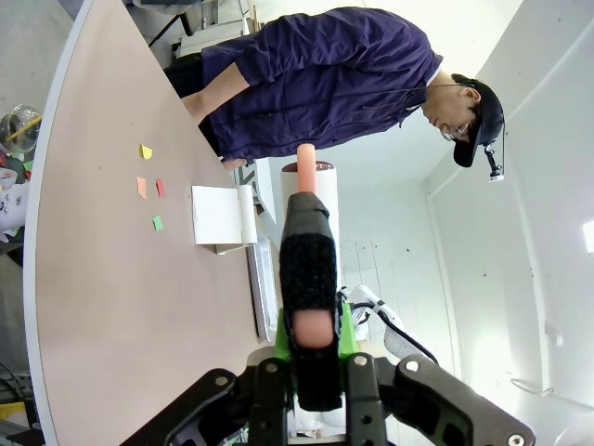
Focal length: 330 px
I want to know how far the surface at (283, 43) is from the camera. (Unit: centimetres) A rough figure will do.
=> 65 cm
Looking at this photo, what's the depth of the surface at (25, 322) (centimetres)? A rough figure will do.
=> 17 cm
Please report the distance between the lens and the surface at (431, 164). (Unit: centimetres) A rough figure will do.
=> 347 cm
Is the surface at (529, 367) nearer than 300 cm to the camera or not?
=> yes
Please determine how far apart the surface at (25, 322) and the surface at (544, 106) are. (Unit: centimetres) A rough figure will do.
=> 258 cm
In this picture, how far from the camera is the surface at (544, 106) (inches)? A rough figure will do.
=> 68 in
